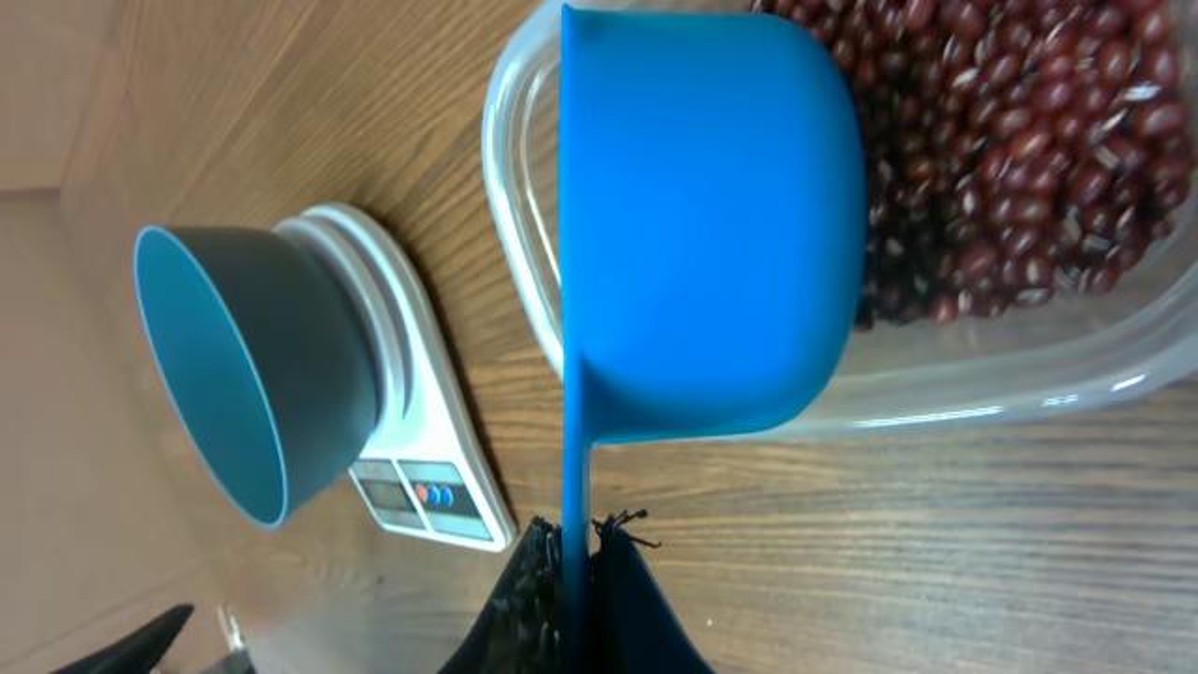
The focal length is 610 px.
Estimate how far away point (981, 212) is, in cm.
13.2
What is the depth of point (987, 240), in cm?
13.1
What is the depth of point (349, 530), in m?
0.530
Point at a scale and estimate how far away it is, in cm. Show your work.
Pixel: (422, 476)
Edge pixels: (320, 204), (448, 542)
Apparent size = √((448 − 320)² + (542 − 204)²) = 361 px
Real size ≈ 21.8 cm
Distance = focal length × real size ÷ apparent size = 610 × 21.8 ÷ 361 = 36.8 cm
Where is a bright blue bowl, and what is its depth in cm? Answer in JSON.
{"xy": [255, 336], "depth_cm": 26.2}
